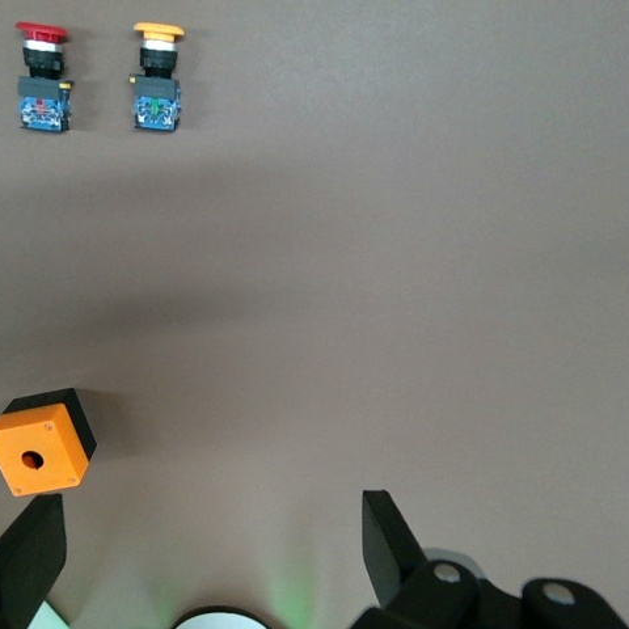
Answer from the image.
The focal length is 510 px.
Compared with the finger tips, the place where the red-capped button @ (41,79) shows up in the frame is higher.
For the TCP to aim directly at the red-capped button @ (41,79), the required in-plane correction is 5.9 inches to the left and 8.6 inches up.
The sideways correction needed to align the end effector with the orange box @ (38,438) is 7.3 inches to the left.
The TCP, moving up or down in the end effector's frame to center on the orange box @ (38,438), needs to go 3.7 inches down.
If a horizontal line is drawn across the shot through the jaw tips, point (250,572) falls below it.
